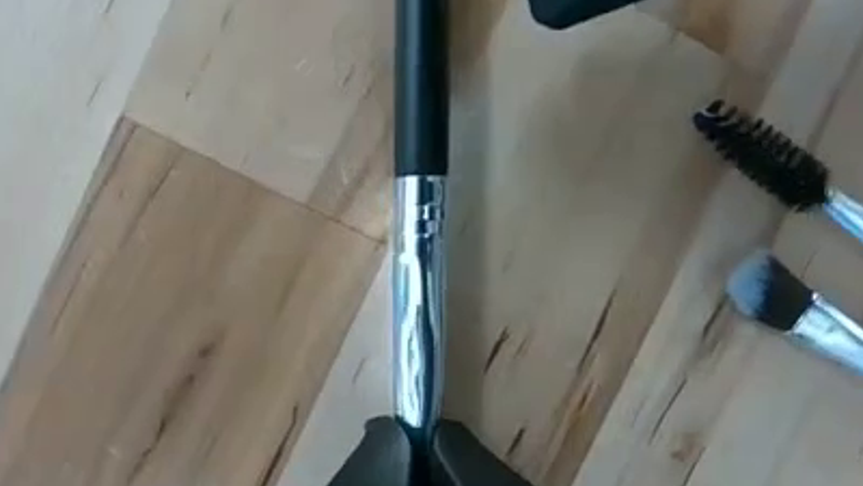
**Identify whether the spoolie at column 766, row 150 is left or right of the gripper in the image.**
right

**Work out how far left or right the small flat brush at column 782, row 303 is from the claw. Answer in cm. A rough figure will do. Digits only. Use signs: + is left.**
-5

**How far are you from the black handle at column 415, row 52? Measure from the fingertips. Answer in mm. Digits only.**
59

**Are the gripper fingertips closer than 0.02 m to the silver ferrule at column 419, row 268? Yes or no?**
No.

